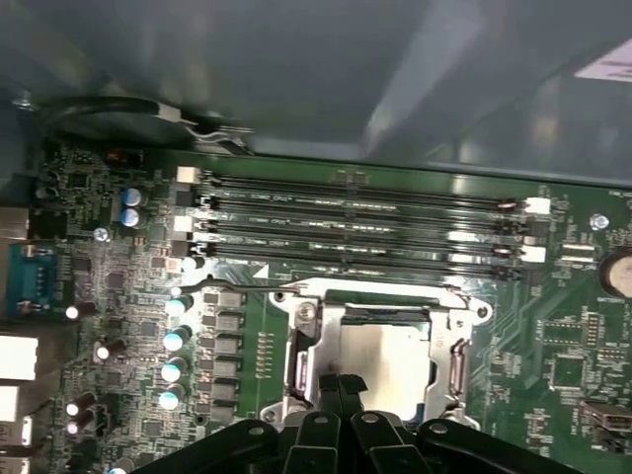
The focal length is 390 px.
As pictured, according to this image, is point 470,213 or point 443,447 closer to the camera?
point 443,447

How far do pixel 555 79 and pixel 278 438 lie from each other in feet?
0.36

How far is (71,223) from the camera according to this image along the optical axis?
176 mm

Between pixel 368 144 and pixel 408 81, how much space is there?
0.198 feet

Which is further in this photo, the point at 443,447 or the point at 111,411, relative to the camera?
the point at 111,411

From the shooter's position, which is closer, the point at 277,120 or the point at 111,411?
the point at 277,120

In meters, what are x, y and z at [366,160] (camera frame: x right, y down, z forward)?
(0.024, -0.036, 0.177)

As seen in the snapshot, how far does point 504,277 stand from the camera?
0.18 meters

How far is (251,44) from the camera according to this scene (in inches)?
3.28

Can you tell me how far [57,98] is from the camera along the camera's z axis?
0.12 m

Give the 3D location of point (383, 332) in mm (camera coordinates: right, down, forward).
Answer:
(31, 40, 173)

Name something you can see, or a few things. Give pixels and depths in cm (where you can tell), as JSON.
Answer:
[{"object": "thin wire locking lever", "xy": [238, 289]}, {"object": "cpu cover", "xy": [313, 317], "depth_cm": 17.5}]

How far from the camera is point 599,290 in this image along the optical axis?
184mm

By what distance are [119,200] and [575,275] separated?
0.702 ft

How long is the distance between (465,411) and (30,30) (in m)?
0.21

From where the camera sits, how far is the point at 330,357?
0.570 ft

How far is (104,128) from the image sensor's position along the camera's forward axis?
0.482 ft

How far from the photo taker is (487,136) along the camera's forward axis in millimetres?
126
